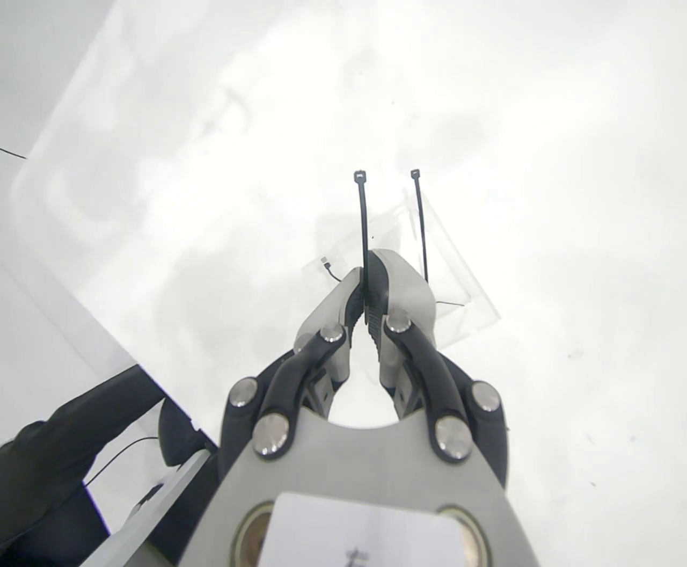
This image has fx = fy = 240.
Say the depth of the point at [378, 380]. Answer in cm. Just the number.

20.0

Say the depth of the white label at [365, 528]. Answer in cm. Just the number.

4.4

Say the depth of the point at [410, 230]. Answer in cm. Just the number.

18.6

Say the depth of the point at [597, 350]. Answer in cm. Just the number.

17.4

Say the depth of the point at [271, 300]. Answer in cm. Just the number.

20.6

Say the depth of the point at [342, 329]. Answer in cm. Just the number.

8.6

